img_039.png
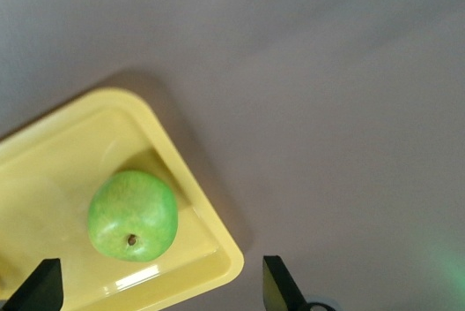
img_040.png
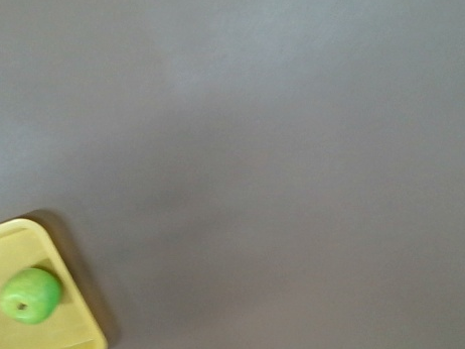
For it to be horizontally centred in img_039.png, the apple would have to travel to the right.
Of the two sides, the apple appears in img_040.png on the left.
